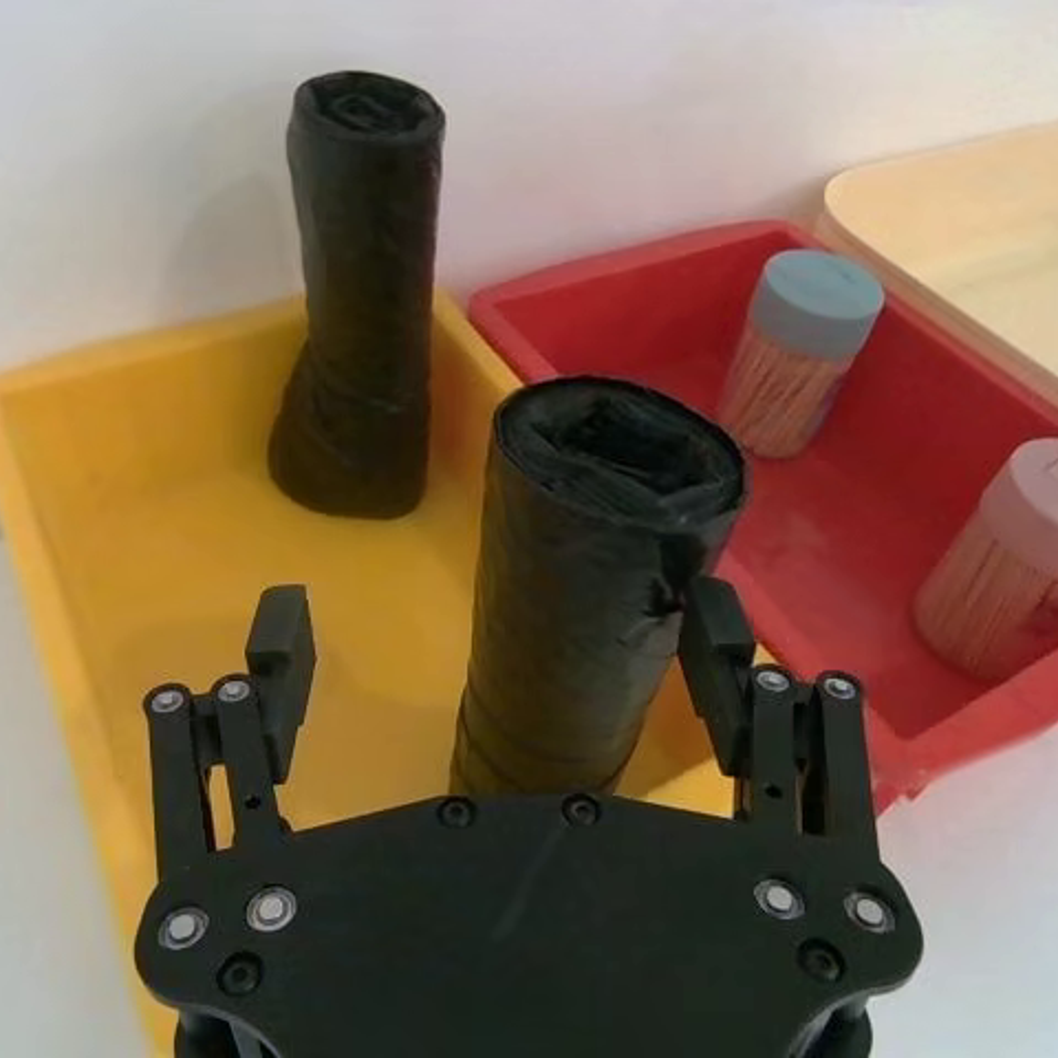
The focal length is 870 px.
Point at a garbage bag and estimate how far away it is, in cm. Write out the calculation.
Pixel: (347, 452)
Edge pixels: (344, 513), (368, 73)
Size in pixels = √((368 − 344)² + (513 − 73)²) = 441 px
Real size ≈ 16.3 cm
Depth = focal length × real size ÷ size in pixels = 870 × 16.3 ÷ 441 = 32.2 cm
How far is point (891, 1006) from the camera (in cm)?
26.2
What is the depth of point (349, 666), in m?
0.318
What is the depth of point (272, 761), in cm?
14.5
